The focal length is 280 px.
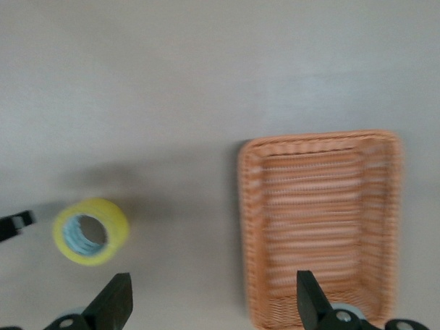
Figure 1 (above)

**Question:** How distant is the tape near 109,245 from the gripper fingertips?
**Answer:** It measures 36.0 centimetres.

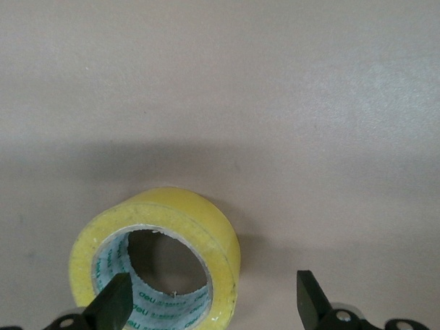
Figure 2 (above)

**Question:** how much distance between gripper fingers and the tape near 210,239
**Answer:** About 2.4 centimetres.

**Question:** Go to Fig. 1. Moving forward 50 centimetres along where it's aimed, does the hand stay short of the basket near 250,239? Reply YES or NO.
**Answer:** NO

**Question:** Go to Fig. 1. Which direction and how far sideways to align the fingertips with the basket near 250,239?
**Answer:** Looks like 4.1 centimetres right.

